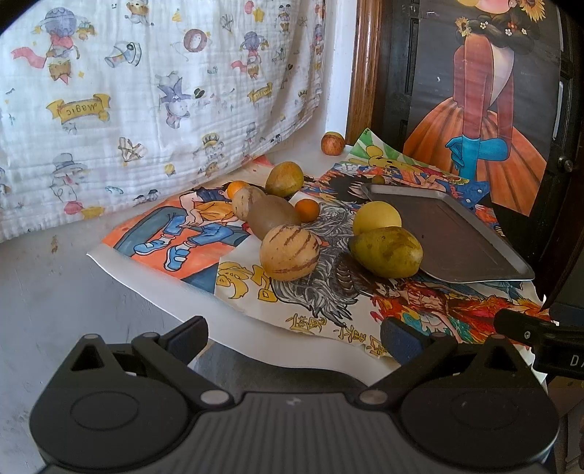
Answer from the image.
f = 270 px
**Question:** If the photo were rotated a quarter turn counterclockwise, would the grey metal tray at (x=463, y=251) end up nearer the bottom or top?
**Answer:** top

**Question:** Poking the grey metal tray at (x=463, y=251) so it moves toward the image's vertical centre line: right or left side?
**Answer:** right

